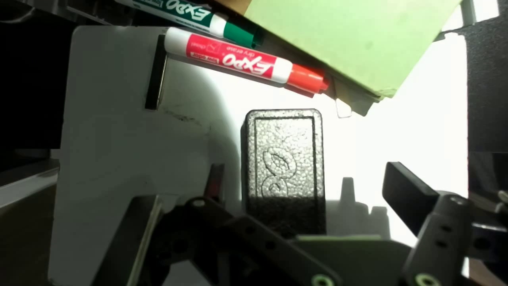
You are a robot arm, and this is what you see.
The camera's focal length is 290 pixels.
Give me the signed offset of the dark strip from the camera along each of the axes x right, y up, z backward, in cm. (-7.4, 5.2, -22.2)
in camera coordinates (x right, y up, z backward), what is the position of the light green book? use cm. (5.4, 6.6, -17.9)
